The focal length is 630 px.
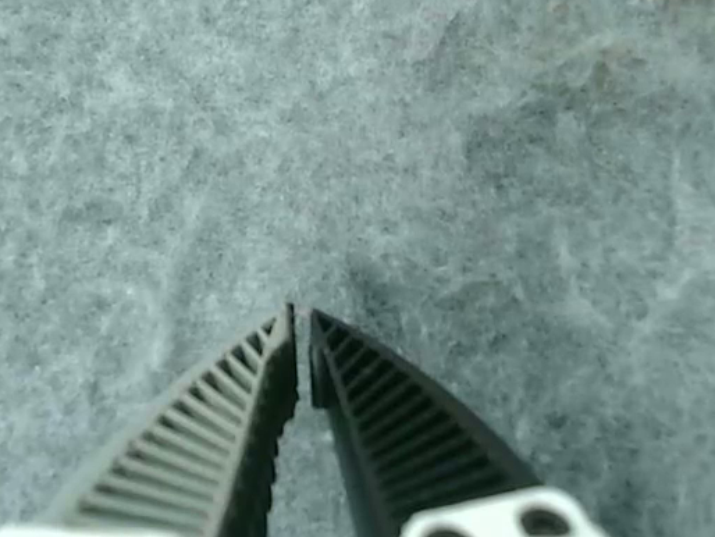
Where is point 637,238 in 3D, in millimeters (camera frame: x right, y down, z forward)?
(70, -7, 155)

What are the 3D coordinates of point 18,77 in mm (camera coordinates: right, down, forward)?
(-90, -51, 167)

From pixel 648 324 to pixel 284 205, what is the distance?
3.69 inches

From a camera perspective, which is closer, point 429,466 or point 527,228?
point 429,466

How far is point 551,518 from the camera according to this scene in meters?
0.08

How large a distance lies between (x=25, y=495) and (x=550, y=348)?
126mm

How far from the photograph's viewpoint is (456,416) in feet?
0.32

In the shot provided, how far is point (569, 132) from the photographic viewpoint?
0.16 metres

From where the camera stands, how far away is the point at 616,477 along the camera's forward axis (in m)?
0.14

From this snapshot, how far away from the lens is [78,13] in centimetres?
17.0

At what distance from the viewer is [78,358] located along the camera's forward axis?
0.15 metres

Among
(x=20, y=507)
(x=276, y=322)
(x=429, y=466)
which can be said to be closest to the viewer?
(x=429, y=466)

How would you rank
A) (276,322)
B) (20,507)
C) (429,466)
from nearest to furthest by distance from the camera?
(429,466)
(276,322)
(20,507)

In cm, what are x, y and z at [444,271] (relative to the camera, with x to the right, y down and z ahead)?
(2.1, 0.1, 15.4)

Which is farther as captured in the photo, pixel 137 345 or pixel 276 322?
pixel 137 345

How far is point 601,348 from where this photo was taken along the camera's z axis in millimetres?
150

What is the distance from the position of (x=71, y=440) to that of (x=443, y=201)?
0.10 m

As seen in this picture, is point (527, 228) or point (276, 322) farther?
point (527, 228)

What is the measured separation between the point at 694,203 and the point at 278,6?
0.12m

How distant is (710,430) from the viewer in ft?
0.48

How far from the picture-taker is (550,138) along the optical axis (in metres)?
0.16

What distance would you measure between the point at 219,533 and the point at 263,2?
0.458 feet

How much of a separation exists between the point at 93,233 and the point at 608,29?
0.14 metres
